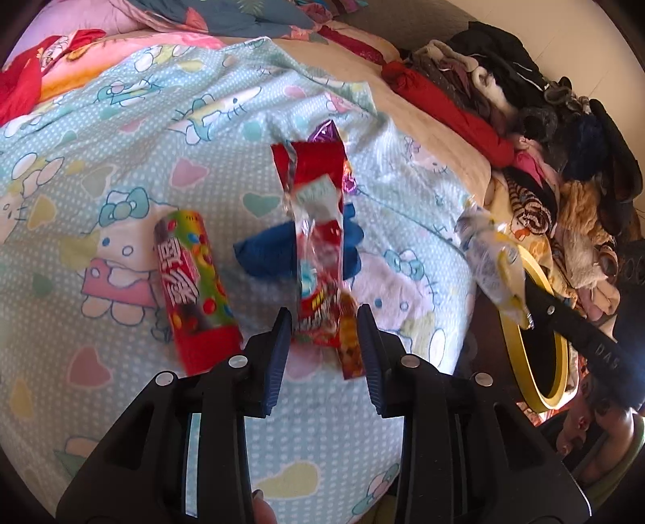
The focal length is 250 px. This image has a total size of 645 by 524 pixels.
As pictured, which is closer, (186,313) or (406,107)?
(186,313)

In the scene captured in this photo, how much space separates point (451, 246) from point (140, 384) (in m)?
0.308

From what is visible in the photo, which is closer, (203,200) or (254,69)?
(203,200)

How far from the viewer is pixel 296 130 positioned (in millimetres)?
249

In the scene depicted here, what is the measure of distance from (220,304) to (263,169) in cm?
14.1

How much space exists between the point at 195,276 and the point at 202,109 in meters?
0.168

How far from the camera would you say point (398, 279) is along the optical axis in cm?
19.5

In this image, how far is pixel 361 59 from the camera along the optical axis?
77.4cm

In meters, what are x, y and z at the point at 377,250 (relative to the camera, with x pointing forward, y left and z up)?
(0.209, -0.047, 0.006)

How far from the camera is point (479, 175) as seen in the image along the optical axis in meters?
0.502

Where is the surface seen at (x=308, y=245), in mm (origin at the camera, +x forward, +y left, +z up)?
(99, 5, 4)

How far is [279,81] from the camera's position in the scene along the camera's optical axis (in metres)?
0.264

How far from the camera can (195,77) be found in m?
0.224

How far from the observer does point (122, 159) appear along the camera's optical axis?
136mm

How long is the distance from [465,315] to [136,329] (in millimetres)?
289

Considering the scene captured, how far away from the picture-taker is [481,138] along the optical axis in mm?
629

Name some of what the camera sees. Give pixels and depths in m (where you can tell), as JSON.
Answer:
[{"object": "candy tube", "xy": [194, 282], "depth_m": 0.108}, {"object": "small orange wrapper", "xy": [349, 343]}, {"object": "red snack wrapper", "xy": [319, 226], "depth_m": 0.098}, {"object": "Hello Kitty blanket", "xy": [121, 169], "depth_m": 0.130}]

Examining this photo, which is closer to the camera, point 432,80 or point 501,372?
point 501,372
